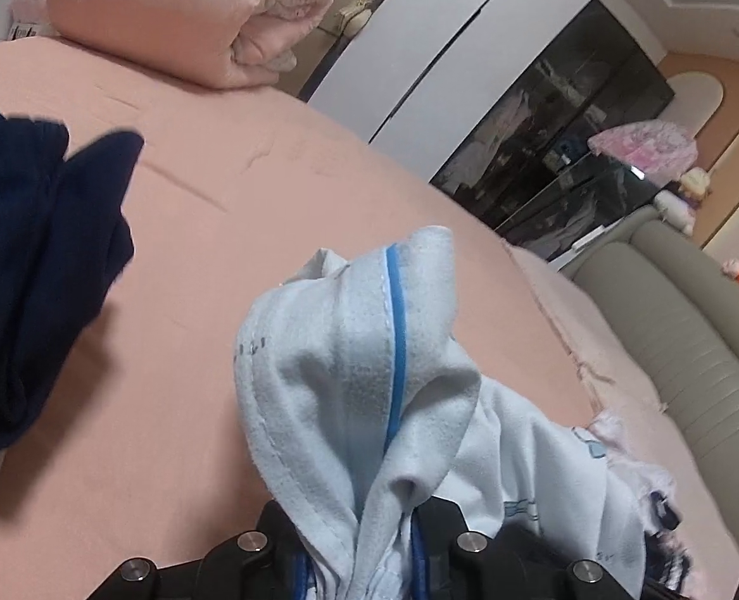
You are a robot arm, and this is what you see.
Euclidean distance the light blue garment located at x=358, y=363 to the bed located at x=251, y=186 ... 361 mm
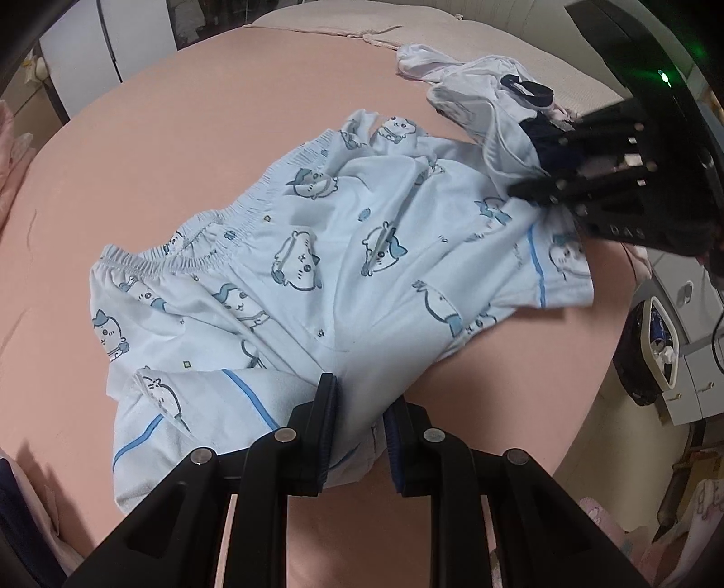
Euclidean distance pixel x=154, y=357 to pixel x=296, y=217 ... 126 mm
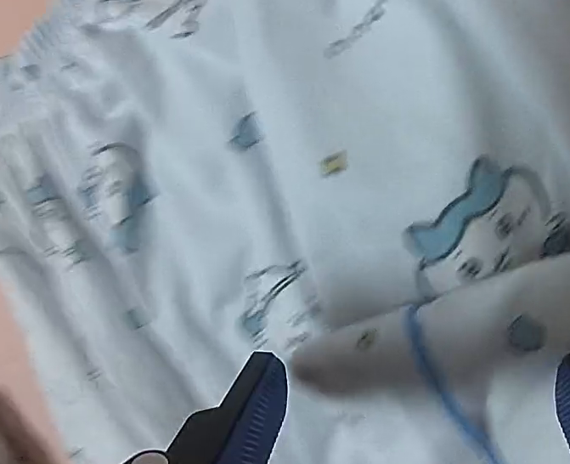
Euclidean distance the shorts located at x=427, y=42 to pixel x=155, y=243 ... 112 mm
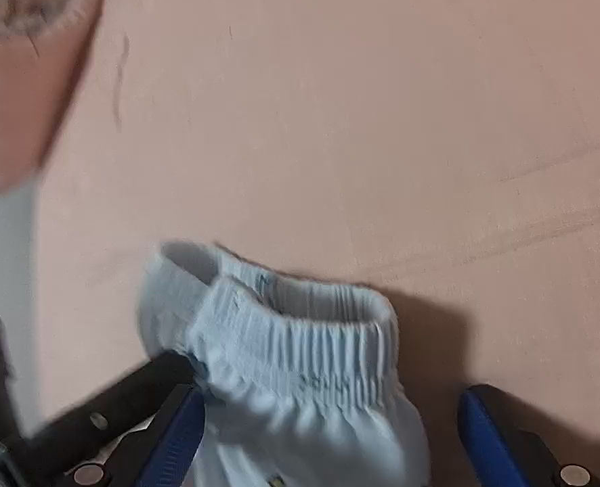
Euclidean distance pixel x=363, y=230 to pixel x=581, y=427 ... 88 mm
